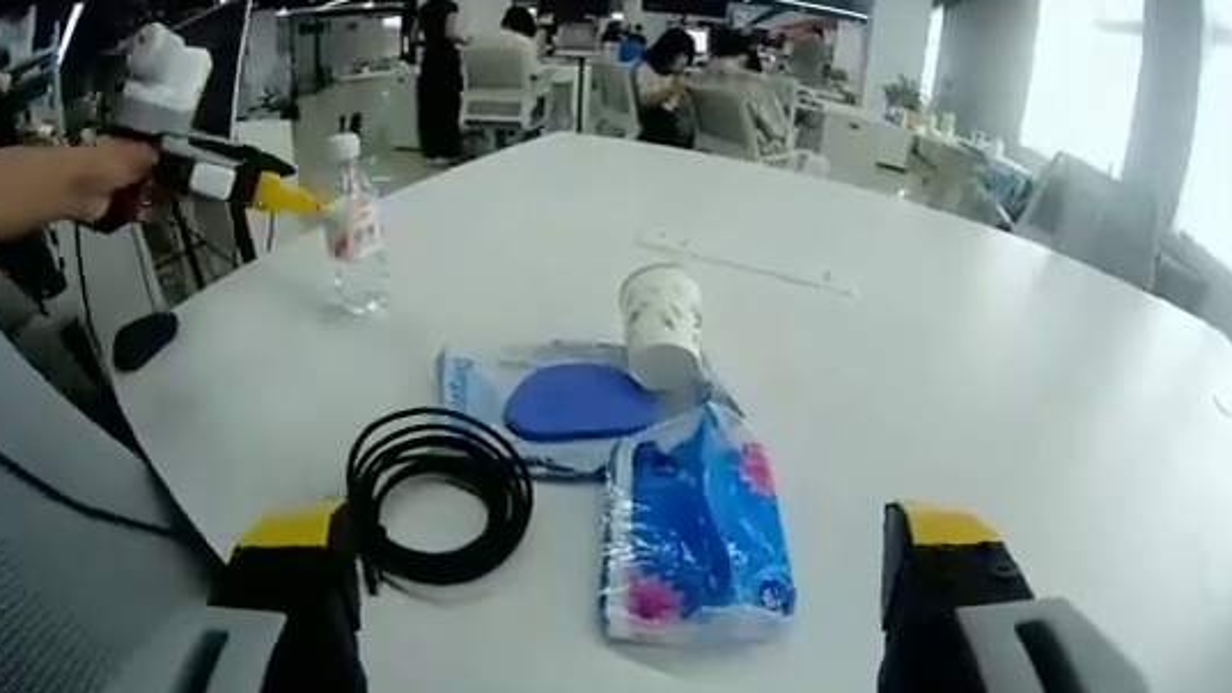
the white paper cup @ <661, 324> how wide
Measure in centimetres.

It measures about 6.0 cm.

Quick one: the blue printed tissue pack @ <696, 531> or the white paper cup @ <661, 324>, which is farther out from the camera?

Farther: the white paper cup

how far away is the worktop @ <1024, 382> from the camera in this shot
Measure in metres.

It's about 0.404 m away.

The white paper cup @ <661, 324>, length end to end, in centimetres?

Approximately 10.1 cm.

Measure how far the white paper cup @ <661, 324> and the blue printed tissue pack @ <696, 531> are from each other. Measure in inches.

It comes to 6.1 in.

